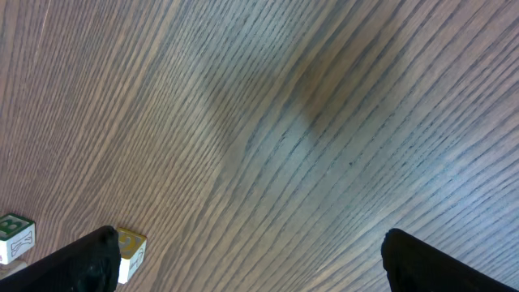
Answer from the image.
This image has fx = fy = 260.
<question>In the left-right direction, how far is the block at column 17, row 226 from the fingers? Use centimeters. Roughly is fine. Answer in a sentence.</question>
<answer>The left-right offset of the block at column 17, row 226 with respect to the end effector is 24 cm left.</answer>
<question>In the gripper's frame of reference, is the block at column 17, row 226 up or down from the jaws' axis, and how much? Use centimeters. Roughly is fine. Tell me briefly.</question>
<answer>Shift 11 cm down.</answer>
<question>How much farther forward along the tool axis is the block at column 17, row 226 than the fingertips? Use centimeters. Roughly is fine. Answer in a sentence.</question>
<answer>The remaining forward travel before the fingers are even with the block at column 17, row 226 is 13 cm.</answer>
